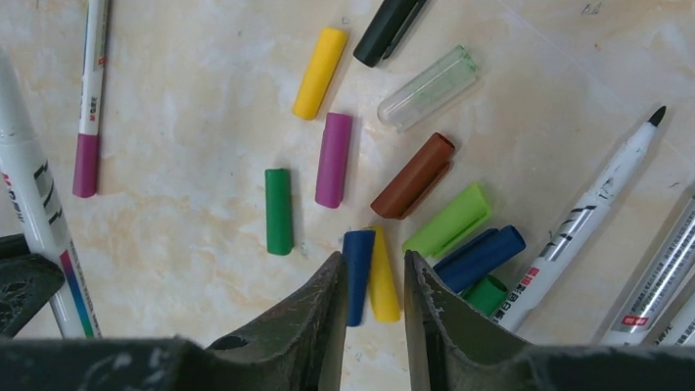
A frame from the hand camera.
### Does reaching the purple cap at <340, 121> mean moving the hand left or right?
Going by the photo, left.

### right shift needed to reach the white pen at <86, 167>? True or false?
false

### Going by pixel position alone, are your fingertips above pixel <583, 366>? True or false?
True.

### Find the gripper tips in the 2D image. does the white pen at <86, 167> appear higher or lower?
In the 2D image, the white pen at <86, 167> appears higher than the gripper tips.

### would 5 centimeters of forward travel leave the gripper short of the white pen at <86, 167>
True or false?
true

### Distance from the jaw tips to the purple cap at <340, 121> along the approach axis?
Close to 6.7 centimeters.

